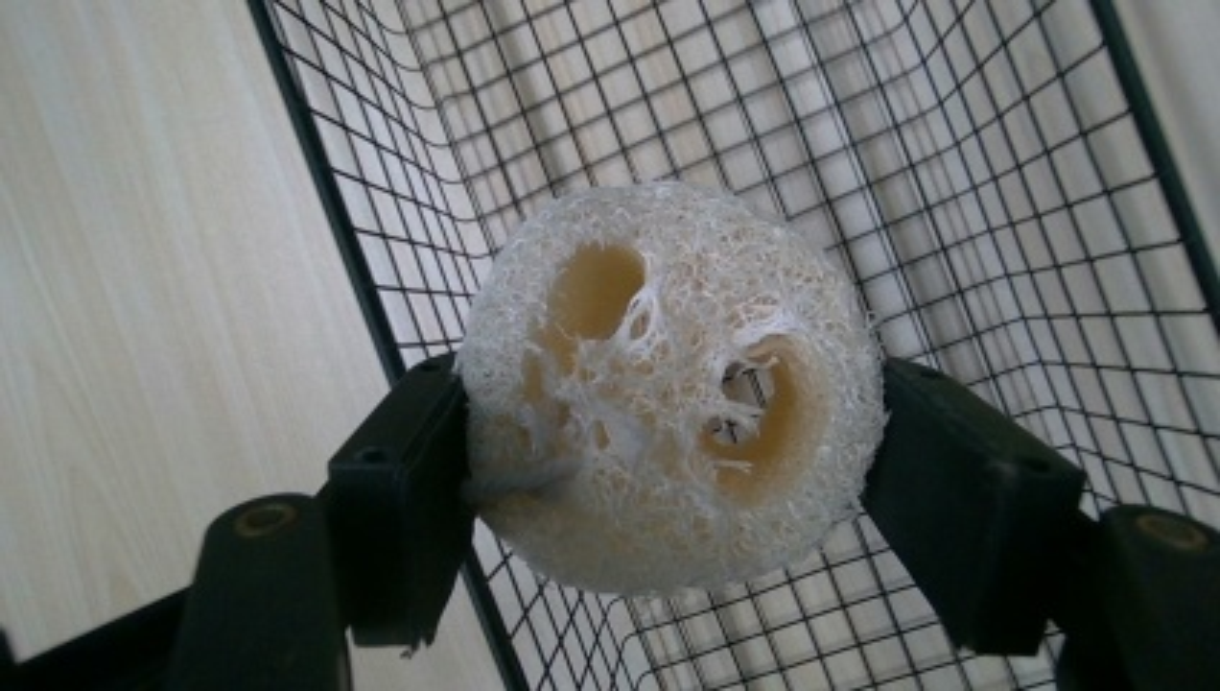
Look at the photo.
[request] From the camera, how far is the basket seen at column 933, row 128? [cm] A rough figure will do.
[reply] 18 cm
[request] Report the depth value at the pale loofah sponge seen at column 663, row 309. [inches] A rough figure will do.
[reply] 3 in
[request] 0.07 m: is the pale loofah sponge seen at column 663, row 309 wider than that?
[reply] No
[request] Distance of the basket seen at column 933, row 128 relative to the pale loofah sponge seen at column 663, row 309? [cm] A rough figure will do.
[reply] 15 cm
